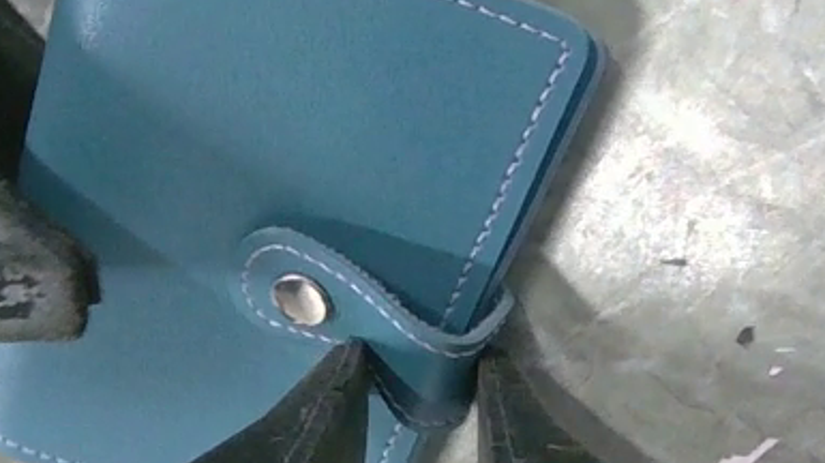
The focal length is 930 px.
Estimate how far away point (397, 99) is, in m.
0.133
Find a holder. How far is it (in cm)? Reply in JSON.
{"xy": [281, 127], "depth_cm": 13.7}
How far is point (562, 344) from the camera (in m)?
0.145
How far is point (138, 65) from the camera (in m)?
0.136
